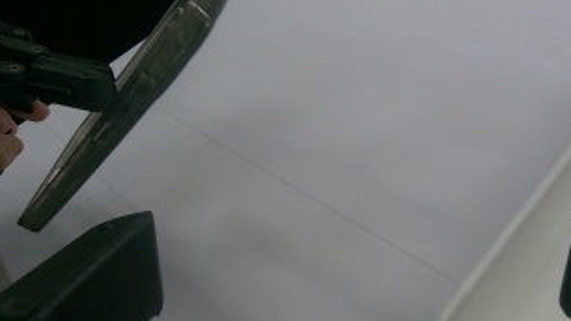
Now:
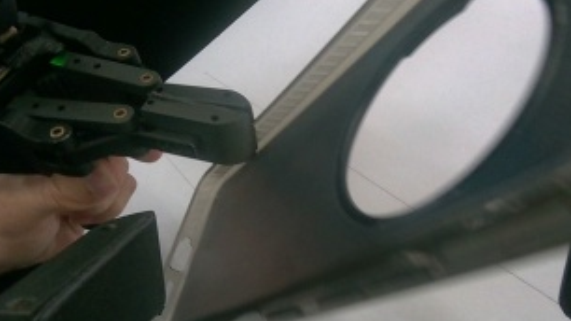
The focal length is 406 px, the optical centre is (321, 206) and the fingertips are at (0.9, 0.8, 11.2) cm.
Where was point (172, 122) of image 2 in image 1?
[54, 76]
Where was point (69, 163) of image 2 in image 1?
out of view
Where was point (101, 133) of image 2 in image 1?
out of view
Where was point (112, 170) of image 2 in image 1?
[4, 115]
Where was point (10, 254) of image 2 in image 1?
out of view
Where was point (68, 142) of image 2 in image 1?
out of view
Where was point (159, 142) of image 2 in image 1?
[44, 90]
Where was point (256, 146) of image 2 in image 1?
[115, 96]
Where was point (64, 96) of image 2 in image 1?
out of view
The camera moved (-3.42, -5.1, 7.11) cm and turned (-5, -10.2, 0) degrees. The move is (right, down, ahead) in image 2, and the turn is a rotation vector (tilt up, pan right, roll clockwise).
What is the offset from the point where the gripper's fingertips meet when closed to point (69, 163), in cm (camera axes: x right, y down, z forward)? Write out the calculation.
In image 1: out of view, so can't triangulate
Depth ≈ 15.1 cm
Right of the camera = (x − centre x) × depth / focal length = (69 − 321) × 15.1 / 406 = -9.4 cm
Down from the camera = (y − centre y) × depth / focal length = (163 − 206) × 15.1 / 406 = -1.6 cm
From the fingertips = (right, down, depth) − fingertips = (-9.4, -1.6, 15.1) − (0.9, 0.8, 11.2) = (-10.3, -2.4, 3.9) cm
Would closing now pinch that exact spot? no
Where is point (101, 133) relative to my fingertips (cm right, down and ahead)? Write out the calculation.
In image 1: out of view, so can't triangulate
Depth ≈ 14.8 cm
Right of the camera = (x − centre x) × depth / focal length = (101 − 321) × 14.8 / 406 = -8.0 cm
Down from the camera = (y − centre y) × depth / focal length = (133 − 206) × 14.8 / 406 = -2.7 cm
From the fingertips = (right, down, depth) − fingertips = (-8.0, -2.7, 14.8) − (0.9, 0.8, 11.2) = (-8.9, -3.5, 3.6) cm
Would closing now pinch that exact spot? no
